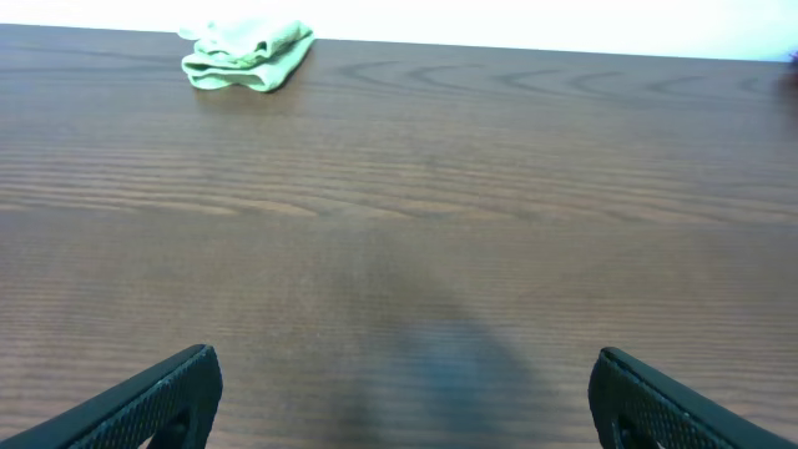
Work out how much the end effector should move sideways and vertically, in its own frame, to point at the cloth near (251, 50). Left 16.1 centimetres, then up 5.0 centimetres
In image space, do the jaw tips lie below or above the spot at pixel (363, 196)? Below
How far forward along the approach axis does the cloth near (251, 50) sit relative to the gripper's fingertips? Roughly 39.6 centimetres
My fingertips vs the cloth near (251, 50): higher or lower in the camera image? Lower
